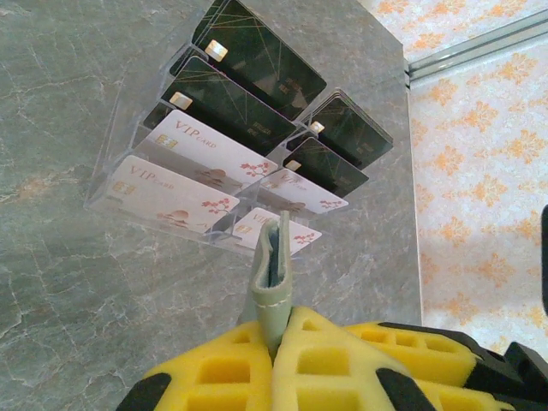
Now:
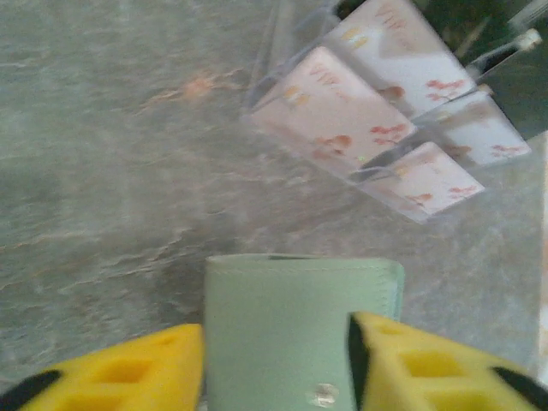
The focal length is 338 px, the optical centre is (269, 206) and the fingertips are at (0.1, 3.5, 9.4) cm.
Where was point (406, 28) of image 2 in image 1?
[203, 134]
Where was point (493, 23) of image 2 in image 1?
[277, 123]
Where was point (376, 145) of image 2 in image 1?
[212, 214]
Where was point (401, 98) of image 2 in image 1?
[225, 176]
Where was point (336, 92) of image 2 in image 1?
[158, 182]
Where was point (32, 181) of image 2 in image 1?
out of view
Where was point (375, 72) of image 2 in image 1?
[195, 161]
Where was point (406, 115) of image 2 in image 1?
[230, 189]
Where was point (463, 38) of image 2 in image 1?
[257, 134]
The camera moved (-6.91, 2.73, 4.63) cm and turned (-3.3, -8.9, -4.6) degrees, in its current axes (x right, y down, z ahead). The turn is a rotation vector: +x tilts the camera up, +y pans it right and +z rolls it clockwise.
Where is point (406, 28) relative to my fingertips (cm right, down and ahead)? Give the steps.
Match in image 1: (203, 134)
Lens distortion: small
With the camera's turn undone = (203, 134) rotated by (3.3, 8.9, 4.6) degrees = (262, 112)
Shift in x = 262 - 406 = -144 px
Pixels from centre = 262 - 269 = -7 px
Depth = (focal length × move right - pixels from centre × move ahead) / shift = (338 × (-6.91) - (-7) × 4.63) / (-144) = (-2335.58 - (-32.41)) / (-144) = -2303.17 / (-144) = 16.0 cm
Right of the camera = (x - centre x) × depth / focal length = (406 - 269) × 16.0 / 338 = 6.5 cm
Down from the camera = (y - centre y) × depth / focal length = (28 - 206) × 16.0 / 338 = -8.4 cm
Offset = (right, down, depth) - fingertips = (6.5, -8.4, 16.0) - (0.1, 3.5, 9.4) = (6.4, -11.9, 6.6) cm
Is that point where the fingertips would close? no
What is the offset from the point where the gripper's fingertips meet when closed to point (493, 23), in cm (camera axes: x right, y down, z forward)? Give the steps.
Match in image 1: (277, 123)
Lens distortion: small
With the camera's turn undone = (277, 123) rotated by (3.3, 8.9, 4.6) degrees = (338, 103)
Shift in x = 338 - 493 = -155 px
Pixels from centre = 338 - 269 = 69 px
Depth = (focal length × move right - pixels from centre × move ahead) / shift = (338 × (-6.91) - 69 × 4.63) / (-155) = (-2335.58 - 319.47) / (-155) = -2655.05 / (-155) = 17.1 cm
Right of the camera = (x - centre x) × depth / focal length = (493 - 269) × 17.1 / 338 = 11.3 cm
Down from the camera = (y - centre y) × depth / focal length = (23 - 206) × 17.1 / 338 = -9.3 cm
Offset = (right, down, depth) - fingertips = (11.3, -9.3, 17.1) - (0.1, 3.5, 9.4) = (11.2, -12.8, 7.7) cm
Is that point where the fingertips would close? no
